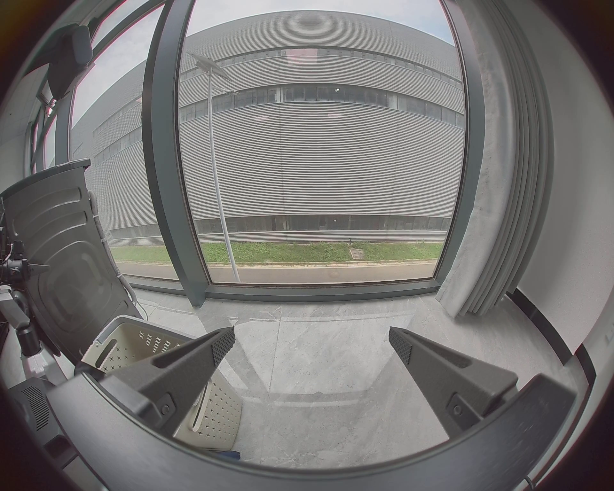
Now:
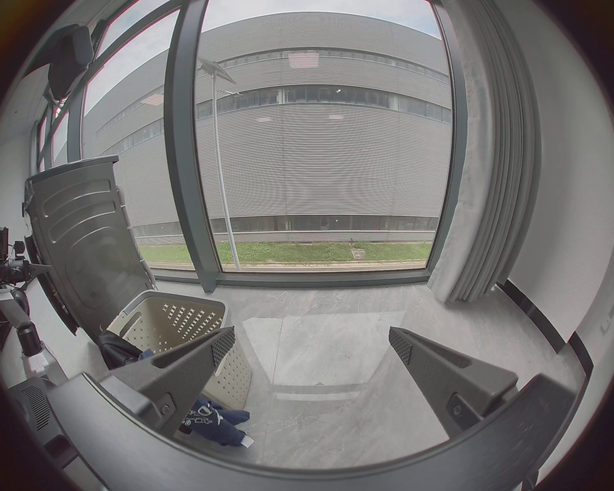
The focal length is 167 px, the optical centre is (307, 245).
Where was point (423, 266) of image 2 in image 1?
[430, 274]
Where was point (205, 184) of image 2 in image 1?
[192, 186]
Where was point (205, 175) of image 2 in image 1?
[192, 177]
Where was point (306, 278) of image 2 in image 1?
[303, 291]
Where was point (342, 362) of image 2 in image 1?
[343, 392]
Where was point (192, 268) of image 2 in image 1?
[178, 279]
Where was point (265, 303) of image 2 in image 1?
[258, 320]
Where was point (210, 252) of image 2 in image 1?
[197, 262]
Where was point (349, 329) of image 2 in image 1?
[352, 352]
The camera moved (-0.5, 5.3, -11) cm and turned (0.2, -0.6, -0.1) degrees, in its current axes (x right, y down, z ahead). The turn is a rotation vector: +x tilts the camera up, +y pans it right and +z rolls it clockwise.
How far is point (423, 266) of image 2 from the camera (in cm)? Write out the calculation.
Match in image 1: (430, 274)
Lens distortion: too large to triangulate
Depth: about 103.1 cm
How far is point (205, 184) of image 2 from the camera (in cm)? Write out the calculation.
Match in image 1: (192, 186)
Lens distortion: too large to triangulate
Depth: about 80.3 cm
